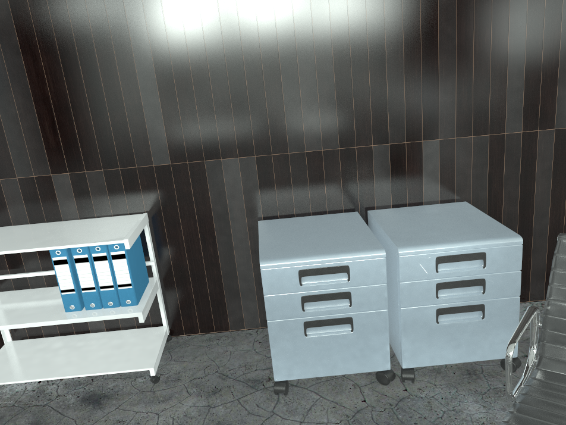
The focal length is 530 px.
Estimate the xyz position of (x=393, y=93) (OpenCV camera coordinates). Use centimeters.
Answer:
(49, -53, 235)

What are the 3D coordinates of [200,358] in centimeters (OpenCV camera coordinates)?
(-39, 68, 246)

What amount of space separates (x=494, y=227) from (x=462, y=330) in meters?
0.42

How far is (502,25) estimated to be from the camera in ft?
7.51

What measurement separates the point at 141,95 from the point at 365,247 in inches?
45.9

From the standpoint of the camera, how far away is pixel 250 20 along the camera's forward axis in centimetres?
223

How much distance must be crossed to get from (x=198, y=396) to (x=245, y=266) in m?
0.65

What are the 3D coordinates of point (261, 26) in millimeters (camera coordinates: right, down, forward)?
(-93, -792, 2242)

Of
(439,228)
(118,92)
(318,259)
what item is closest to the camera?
(318,259)

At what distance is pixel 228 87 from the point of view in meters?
2.30

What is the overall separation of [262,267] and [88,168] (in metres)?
0.99

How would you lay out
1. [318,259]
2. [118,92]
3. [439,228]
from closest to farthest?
[318,259]
[439,228]
[118,92]

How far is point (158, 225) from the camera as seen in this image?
2.47 meters

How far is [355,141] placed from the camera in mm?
2397

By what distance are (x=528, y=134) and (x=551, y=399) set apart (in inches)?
55.4

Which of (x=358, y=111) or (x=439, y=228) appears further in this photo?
(x=358, y=111)

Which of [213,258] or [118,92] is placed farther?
[213,258]

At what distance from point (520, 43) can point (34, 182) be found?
225cm

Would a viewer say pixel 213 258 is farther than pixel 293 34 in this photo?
Yes

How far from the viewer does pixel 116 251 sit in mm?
2145

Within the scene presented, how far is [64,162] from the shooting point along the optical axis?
7.72 ft

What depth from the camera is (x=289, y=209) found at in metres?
2.48

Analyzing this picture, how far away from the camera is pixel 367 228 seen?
7.24 ft
